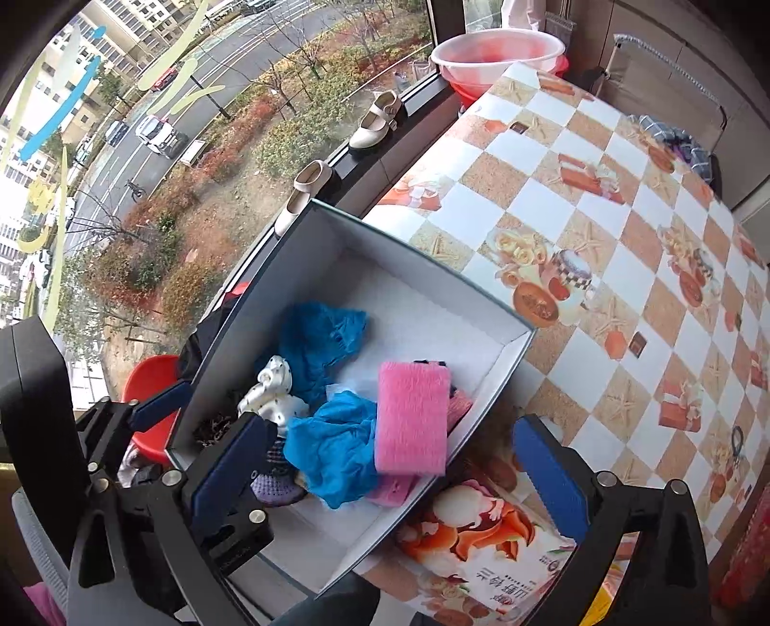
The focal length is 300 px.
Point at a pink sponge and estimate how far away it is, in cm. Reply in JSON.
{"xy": [413, 396], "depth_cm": 18.6}
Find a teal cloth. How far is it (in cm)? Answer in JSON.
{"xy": [330, 446], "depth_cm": 19.6}
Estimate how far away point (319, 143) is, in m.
1.283
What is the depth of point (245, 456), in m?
0.090
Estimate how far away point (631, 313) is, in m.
0.246
